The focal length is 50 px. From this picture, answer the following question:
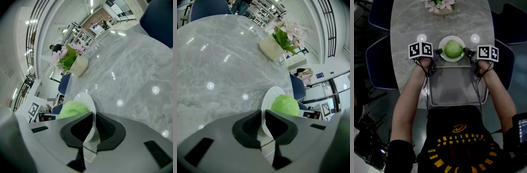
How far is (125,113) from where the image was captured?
0.067 meters

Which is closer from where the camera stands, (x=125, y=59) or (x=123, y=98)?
(x=123, y=98)

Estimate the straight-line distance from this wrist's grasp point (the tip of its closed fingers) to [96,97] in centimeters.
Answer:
5.1

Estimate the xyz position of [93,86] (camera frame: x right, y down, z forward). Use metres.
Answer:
(0.023, 0.002, 0.177)

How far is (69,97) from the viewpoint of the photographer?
37.3 cm

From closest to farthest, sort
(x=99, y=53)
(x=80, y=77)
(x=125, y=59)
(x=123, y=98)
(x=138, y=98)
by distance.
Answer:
1. (x=138, y=98)
2. (x=123, y=98)
3. (x=125, y=59)
4. (x=99, y=53)
5. (x=80, y=77)

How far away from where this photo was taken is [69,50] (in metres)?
0.223

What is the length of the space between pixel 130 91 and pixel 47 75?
6.801 metres

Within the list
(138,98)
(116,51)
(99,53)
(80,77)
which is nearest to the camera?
(138,98)

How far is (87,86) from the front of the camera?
206 mm

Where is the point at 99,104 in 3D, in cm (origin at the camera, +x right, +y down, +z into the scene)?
(3.4, 4.6, 12.5)

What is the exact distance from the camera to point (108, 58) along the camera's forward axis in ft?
0.529

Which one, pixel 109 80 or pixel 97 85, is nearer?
pixel 109 80

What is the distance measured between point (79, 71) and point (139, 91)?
0.284 m

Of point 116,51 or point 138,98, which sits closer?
point 138,98

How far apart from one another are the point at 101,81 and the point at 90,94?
61mm

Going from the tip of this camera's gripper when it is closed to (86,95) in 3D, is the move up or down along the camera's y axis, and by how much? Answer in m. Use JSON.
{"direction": "up", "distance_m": 0.032}

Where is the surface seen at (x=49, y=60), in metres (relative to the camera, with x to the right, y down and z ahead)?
(-1.998, -1.406, 2.358)

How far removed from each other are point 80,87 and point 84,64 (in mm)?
132

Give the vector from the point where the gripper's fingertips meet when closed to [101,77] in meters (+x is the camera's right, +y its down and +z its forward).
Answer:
(0.039, -0.086, 0.051)

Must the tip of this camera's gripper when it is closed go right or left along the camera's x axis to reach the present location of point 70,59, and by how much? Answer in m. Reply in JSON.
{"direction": "left", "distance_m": 0.096}

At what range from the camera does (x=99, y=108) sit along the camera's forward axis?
0.398ft

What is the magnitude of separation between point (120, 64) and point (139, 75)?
0.061m

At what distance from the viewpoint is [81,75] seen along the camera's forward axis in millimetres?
319

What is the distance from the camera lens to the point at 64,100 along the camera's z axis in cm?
48.5

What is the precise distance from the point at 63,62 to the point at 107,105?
27.2cm

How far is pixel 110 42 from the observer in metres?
0.190
